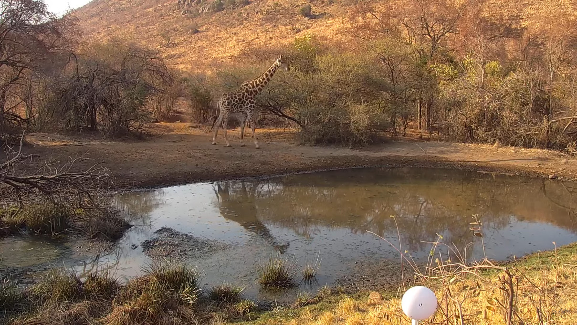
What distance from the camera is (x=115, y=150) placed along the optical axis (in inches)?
477

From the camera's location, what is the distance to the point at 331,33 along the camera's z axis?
36.2 m

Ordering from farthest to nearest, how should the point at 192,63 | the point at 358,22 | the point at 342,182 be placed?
the point at 192,63, the point at 358,22, the point at 342,182

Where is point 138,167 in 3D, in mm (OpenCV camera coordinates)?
(-3909, 124, 10969)

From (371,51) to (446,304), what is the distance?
15133 mm

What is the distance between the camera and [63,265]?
19.6ft

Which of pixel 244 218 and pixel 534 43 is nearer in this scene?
pixel 244 218

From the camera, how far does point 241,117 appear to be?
14469 millimetres

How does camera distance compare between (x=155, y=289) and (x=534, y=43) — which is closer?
(x=155, y=289)

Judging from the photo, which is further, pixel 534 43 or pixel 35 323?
pixel 534 43

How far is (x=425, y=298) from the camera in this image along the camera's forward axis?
2.22 metres

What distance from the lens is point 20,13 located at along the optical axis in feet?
35.8

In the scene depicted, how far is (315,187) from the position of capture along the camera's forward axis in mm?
10766

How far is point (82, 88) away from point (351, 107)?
8.72 meters

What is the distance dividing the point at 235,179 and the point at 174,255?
182 inches

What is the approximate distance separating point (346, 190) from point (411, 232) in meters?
2.74

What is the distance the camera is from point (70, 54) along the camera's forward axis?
43.5 feet

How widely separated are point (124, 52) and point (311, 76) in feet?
26.9

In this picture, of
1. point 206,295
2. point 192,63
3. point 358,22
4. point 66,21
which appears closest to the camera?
point 206,295

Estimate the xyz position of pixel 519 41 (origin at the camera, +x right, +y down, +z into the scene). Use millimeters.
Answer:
(12899, -6757, 23531)

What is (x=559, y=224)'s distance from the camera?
27.3ft

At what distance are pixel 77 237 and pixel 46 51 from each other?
7361 millimetres

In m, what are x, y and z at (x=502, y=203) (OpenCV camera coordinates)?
(4.90, 0.93, 9.61)
